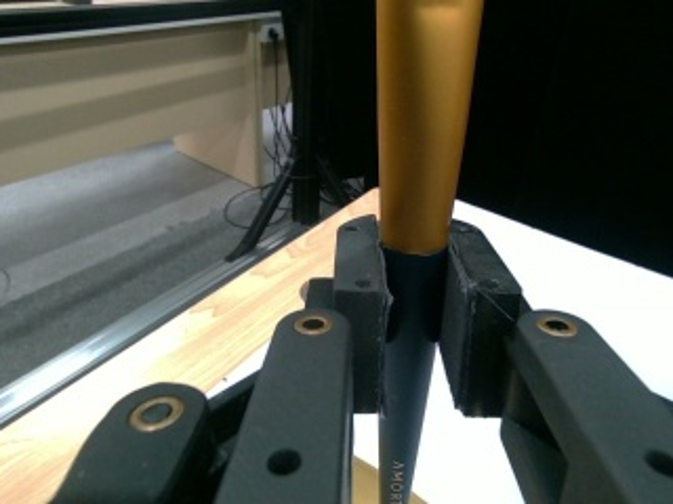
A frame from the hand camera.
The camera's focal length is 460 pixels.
How far does point (377, 261) lie from the point of view of this shot? Use a full sentence.

From the look of it, point (377, 261) is 8.8 cm from the camera.

Tell me the distance from the viewpoint to the utensil at (423, 127). Use a full sentence.

The picture puts the utensil at (423, 127) at a depth of 7.5 cm.

So how far is point (223, 292) from the utensil at (423, 127)? Use a full sentence.

The actual distance between point (223, 292) and the utensil at (423, 127) is close to 42.5 cm.

depth from camera for point (70, 339)
Tell me briefly.

Point (70, 339) sits 132.0 cm from the camera.

Can you tell if point (383, 255) is closer to the camera than point (223, 292)?

Yes.

